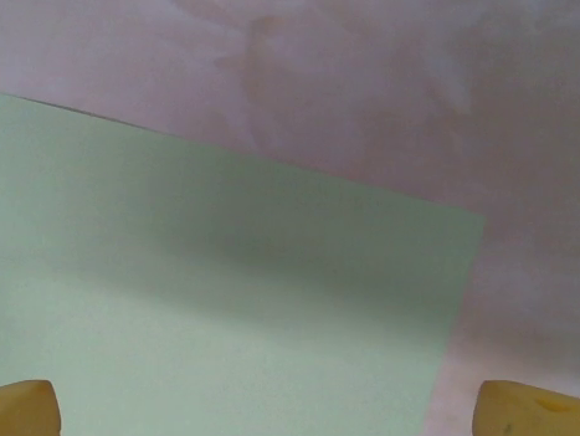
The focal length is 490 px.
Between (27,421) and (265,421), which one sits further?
(265,421)

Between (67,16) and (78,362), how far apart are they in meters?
0.10

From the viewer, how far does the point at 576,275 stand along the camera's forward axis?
0.398 feet

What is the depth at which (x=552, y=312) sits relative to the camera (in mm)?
123

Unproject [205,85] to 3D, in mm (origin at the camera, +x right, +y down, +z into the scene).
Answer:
(-22, -35, 128)

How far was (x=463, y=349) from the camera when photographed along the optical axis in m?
0.13

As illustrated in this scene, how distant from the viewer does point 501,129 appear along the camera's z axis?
12.1 centimetres

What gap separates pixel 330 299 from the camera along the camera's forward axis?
129 millimetres

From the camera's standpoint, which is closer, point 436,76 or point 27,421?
point 27,421

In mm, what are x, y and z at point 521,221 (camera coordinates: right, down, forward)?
(56, 1, 122)

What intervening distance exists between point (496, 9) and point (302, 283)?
82 mm

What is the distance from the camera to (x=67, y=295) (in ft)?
0.45

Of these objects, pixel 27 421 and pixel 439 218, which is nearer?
pixel 27 421

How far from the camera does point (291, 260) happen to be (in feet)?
0.42

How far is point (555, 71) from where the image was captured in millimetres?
119

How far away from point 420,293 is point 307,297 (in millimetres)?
29

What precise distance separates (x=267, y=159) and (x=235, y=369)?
58 millimetres

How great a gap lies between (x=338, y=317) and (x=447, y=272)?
0.03 m

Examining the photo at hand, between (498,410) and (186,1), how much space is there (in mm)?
118

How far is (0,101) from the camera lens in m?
0.14

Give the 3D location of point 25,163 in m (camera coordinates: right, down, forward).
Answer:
(-0.076, -0.016, 0.136)
